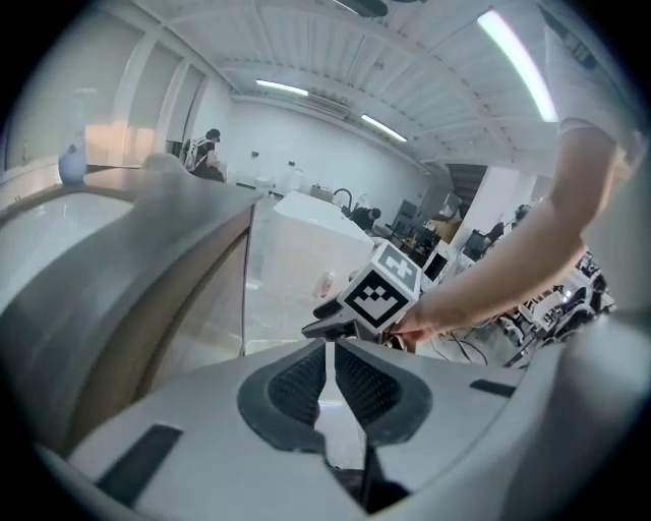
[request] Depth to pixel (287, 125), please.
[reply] 389 centimetres, roughly.
